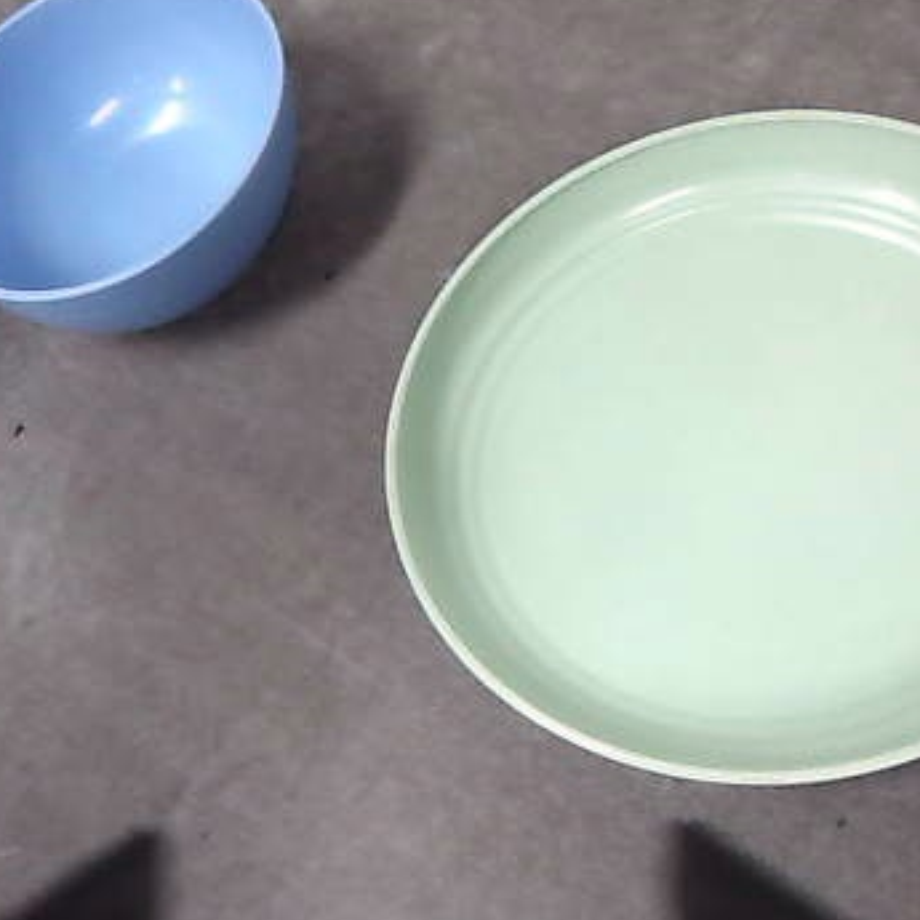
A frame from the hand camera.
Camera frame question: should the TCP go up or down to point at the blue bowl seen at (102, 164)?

Up.

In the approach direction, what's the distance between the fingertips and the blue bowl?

37.3 centimetres.

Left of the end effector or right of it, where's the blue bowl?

Left.

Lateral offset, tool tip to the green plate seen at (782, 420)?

Right 10.6 centimetres.

